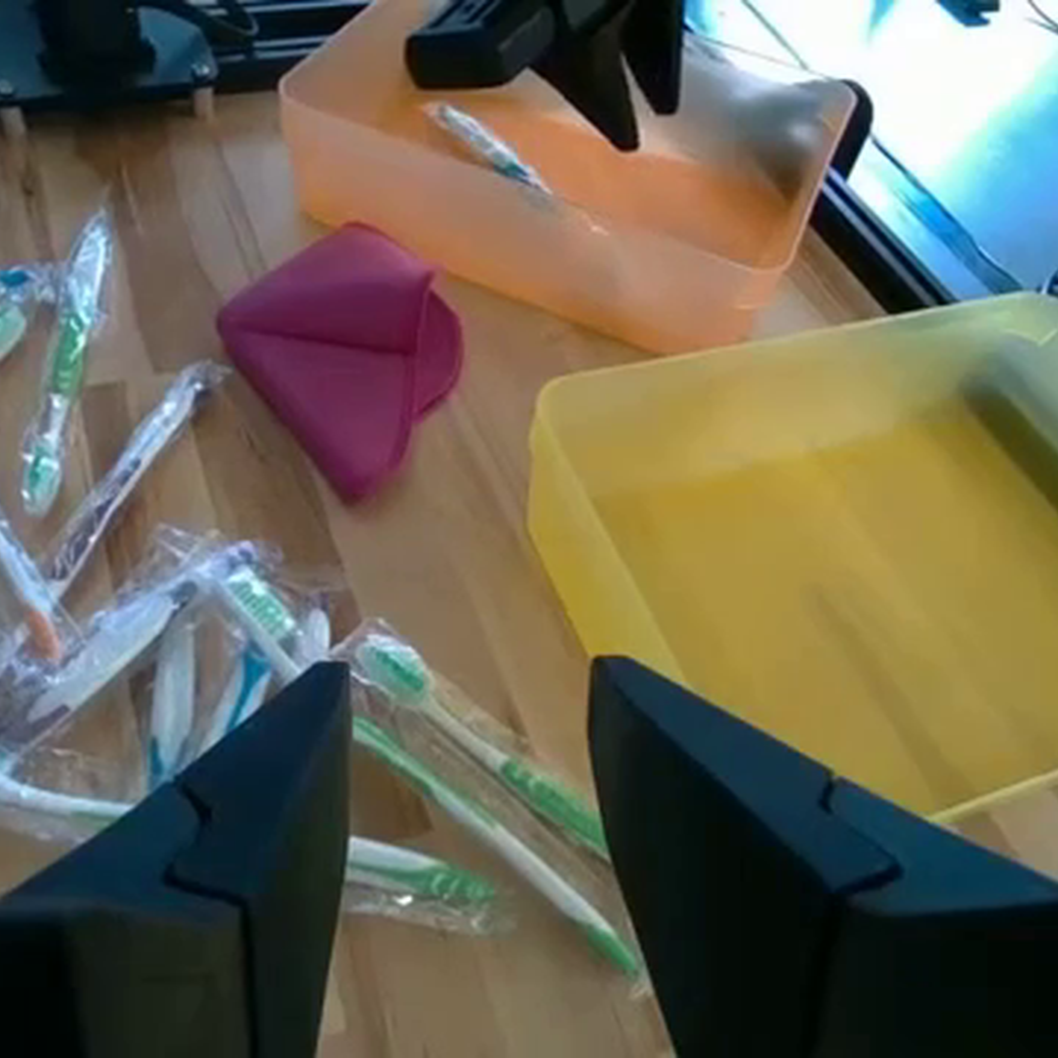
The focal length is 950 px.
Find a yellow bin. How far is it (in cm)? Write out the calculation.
Location: (900, 527)
Endpoints: (884, 322), (971, 805)
Size in pixels = sqrt((971 - 884)**2 + (805 - 322)**2) = 491 px
Real size ~ 19.2 cm
Depth = focal length * real size / size in pixels = 950 * 19.2 / 491 = 37.1 cm
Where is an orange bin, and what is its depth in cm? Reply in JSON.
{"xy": [653, 260], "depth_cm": 41.5}
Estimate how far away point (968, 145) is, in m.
2.300
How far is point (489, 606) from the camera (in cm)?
36.5
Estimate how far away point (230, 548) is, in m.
0.349
